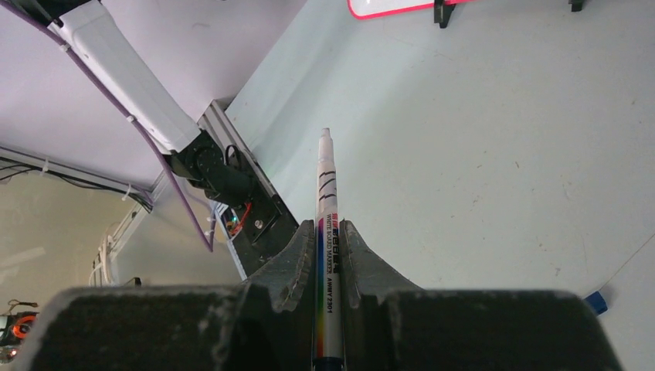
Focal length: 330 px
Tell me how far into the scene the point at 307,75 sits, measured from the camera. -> That's 23.8 inches.
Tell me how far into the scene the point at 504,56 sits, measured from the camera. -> That's 15.3 inches.
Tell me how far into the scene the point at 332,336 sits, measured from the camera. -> That's 3.7 inches.
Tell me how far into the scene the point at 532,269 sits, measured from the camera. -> That's 12.0 inches.
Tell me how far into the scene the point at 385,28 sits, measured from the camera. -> That's 20.4 inches.
